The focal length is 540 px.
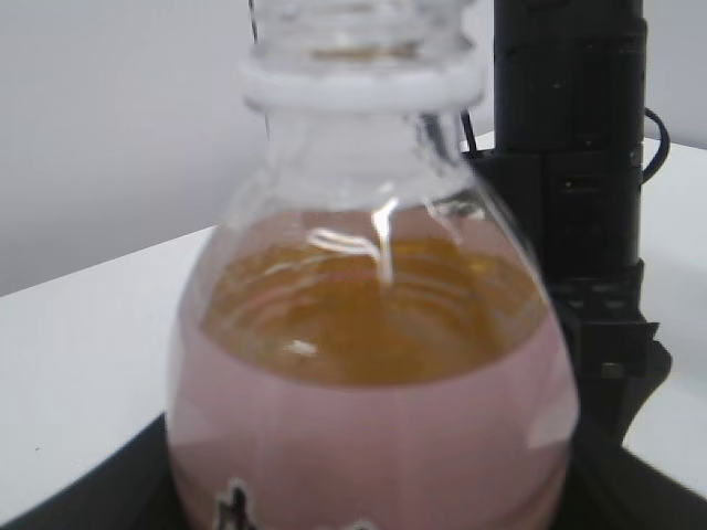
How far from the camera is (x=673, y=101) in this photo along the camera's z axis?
637mm

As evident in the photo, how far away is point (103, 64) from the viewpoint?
0.46 meters

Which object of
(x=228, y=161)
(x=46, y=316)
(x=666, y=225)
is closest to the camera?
(x=46, y=316)

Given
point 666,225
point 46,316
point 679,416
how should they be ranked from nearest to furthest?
point 679,416 < point 46,316 < point 666,225

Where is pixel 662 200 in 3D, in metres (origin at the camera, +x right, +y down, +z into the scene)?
(0.283, -0.042, 0.503)

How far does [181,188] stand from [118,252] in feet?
0.29

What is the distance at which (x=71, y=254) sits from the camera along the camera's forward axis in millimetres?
515

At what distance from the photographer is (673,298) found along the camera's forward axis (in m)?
0.37

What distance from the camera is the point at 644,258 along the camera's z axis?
0.42 m

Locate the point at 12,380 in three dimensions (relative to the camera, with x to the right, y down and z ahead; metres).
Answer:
(-0.206, 0.081, 0.331)

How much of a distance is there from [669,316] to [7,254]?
52.6 cm

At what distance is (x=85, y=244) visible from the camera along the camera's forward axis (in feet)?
1.71

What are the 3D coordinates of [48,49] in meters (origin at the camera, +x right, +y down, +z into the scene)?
(-0.242, -0.157, 0.434)

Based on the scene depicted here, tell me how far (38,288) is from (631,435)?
1.369ft

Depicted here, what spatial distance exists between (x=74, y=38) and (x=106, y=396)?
0.29m

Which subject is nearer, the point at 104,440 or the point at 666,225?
the point at 104,440

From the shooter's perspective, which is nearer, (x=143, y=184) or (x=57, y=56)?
(x=57, y=56)

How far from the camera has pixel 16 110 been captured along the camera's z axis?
44.2 cm

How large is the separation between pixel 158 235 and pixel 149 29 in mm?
200

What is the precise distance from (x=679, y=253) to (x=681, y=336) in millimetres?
111

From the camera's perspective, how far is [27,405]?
31.1cm

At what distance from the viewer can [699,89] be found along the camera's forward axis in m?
0.61

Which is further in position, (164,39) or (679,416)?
(164,39)
